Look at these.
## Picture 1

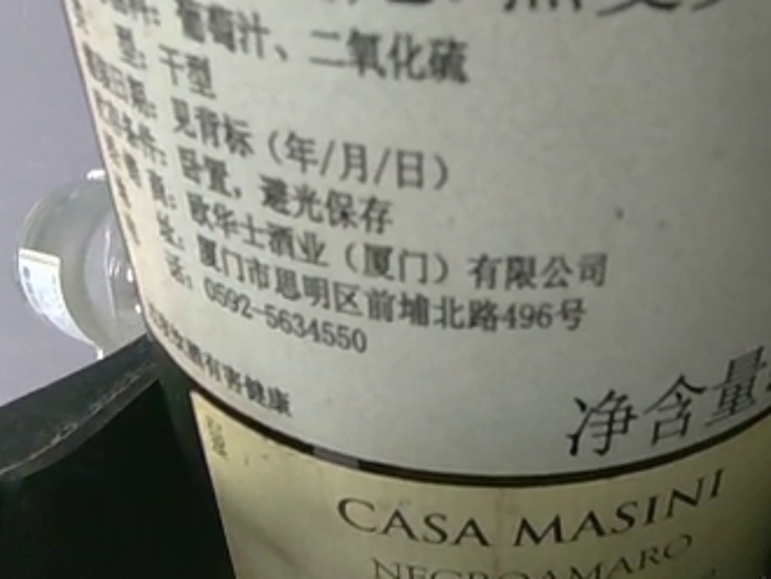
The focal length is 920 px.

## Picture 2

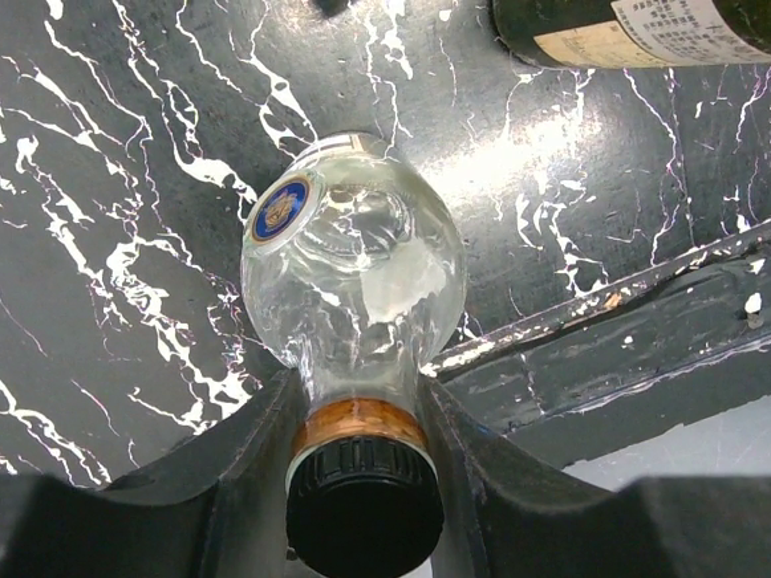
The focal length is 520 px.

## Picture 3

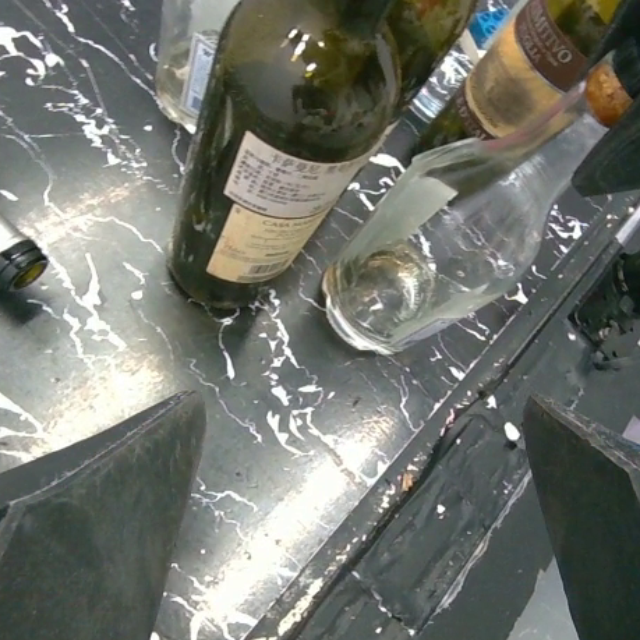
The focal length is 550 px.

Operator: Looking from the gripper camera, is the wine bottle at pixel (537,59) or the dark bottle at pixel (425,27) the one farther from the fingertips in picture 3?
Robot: The wine bottle.
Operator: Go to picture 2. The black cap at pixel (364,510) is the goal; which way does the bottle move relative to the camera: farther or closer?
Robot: Closer.
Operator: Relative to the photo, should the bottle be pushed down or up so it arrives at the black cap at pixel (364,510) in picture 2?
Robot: Down.
